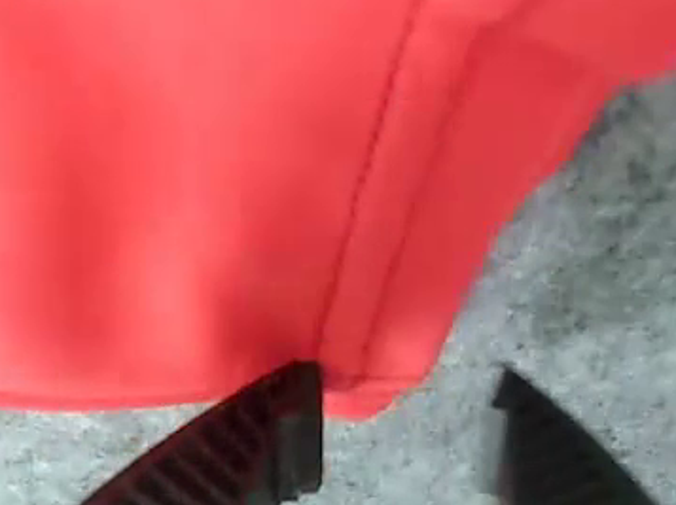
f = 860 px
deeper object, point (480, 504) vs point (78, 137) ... point (480, 504)
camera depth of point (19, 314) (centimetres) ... 13.6
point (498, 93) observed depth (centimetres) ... 11.6
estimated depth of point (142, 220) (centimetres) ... 13.0
